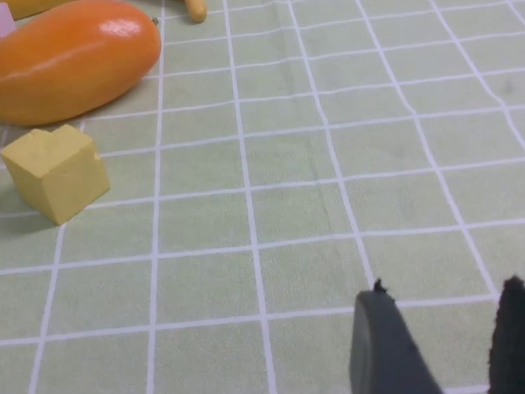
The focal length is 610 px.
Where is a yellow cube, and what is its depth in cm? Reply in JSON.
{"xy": [54, 163], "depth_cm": 29.3}
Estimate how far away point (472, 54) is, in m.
0.374
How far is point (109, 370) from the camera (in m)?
0.248
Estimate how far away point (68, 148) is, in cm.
29.9
